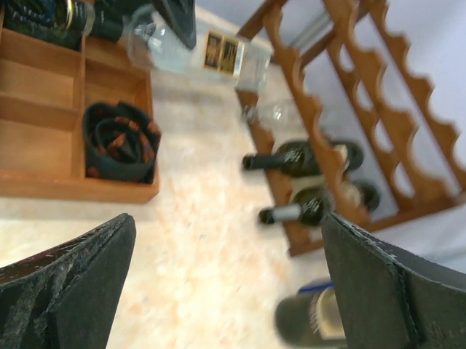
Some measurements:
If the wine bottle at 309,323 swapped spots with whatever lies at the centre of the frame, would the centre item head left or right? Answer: right
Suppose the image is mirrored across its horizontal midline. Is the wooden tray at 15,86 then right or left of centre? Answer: left
